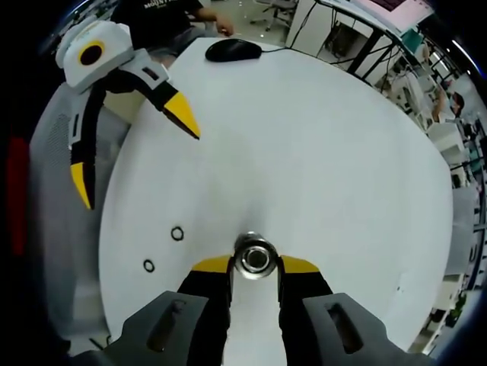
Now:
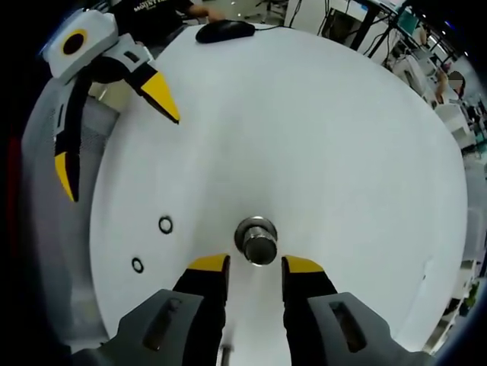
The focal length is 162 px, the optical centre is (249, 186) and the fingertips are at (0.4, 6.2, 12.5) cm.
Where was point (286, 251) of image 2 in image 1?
[281, 252]
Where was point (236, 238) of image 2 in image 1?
[236, 245]
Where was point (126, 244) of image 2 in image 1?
[137, 246]
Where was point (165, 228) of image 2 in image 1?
[177, 236]
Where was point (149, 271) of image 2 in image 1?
[159, 271]
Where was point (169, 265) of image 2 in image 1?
[177, 266]
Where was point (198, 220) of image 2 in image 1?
[205, 227]
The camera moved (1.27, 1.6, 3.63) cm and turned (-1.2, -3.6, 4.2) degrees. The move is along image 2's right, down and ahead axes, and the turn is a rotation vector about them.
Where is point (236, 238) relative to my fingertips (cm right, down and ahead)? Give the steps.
Match in image 1: (236, 245)
Lens distortion: small
With the camera's turn undone = (236, 245) rotated by (1.2, 3.6, -4.2) degrees = (250, 241)
Disparity in x = 250 - 236 = 14 px
Pixels from centre = 250 - 249 = 1 px
Depth = (focal length * move right - pixels from centre * move ahead) / disparity = (162 * 1.27 - 1 * 3.63) / 14 = (205.74 - 3.63) / 14 = 202.11 / 14 = 14.4 cm
Right of the camera ~ -1.2 cm
Down from the camera ~ 4.8 cm
Offset = (right, down, depth) - fingertips = (-1.2, 4.8, 14.4) - (0.4, 6.2, 12.5) = (-1.6, -1.4, 1.9) cm
Would the fingertips close on that exact spot? no
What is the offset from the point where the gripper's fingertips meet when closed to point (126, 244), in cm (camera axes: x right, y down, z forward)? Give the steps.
Match in image 1: (137, 246)
Lens distortion: too large to triangulate
Depth by eye ~ 14.2 cm
Right of the camera ~ -14.6 cm
Down from the camera ~ 6.9 cm
Offset = (right, down, depth) - fingertips = (-14.6, 6.9, 14.2) - (0.4, 6.2, 12.5) = (-15.0, 0.7, 1.7) cm
Would the fingertips close on that exact spot? no
